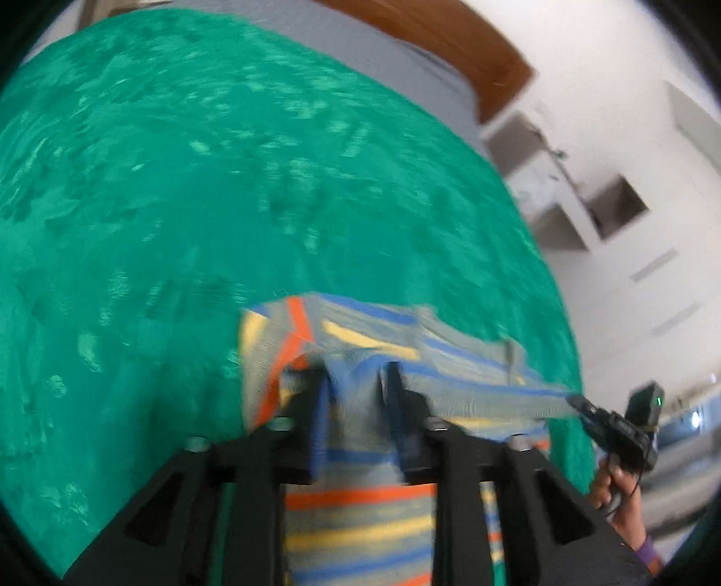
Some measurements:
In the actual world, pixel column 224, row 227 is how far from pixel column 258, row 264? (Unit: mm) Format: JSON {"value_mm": 38}
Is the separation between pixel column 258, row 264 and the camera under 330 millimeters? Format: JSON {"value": true}
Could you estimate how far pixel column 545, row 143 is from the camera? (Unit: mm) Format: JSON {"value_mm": 1375}
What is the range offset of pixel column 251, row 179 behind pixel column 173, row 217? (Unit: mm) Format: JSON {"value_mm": 54}
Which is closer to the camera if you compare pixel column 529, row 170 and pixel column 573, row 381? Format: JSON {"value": "pixel column 573, row 381"}
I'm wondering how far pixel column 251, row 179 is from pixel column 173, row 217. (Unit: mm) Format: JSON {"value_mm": 79}
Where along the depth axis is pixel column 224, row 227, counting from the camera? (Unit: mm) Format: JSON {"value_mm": 175}
